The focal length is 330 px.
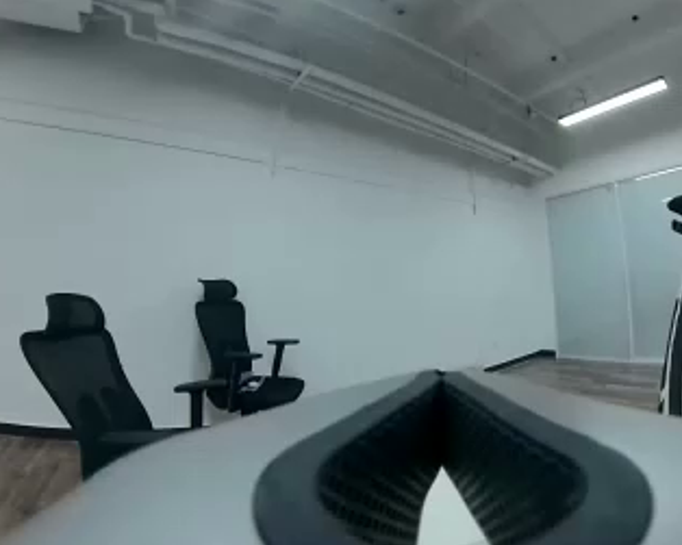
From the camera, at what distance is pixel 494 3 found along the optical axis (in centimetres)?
201.3

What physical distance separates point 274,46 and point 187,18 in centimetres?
72.6

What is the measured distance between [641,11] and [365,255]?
12.234 ft

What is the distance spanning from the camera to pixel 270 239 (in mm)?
2623

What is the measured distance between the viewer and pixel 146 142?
86.45 inches

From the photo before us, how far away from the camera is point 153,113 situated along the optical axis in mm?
2202

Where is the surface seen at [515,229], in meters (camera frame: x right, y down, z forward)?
(2.338, -0.550, 3.970)

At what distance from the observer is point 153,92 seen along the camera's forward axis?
2.19m

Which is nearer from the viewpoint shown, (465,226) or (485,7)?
(485,7)

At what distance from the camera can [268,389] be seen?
219.4cm

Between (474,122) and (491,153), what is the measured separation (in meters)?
0.46

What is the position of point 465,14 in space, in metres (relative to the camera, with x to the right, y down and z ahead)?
(1.005, -2.335, 2.243)

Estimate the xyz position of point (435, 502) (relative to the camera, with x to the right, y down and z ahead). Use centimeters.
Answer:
(12.7, 37.4, 46.9)

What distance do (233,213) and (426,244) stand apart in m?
1.87

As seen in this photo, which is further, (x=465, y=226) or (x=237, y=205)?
(x=465, y=226)

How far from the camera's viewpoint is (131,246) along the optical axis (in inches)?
85.62

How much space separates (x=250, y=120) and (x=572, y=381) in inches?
158.97

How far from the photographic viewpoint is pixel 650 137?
8.340ft

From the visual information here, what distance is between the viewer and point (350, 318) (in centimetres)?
291.0

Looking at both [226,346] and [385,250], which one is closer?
[226,346]

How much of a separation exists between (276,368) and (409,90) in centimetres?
289.0
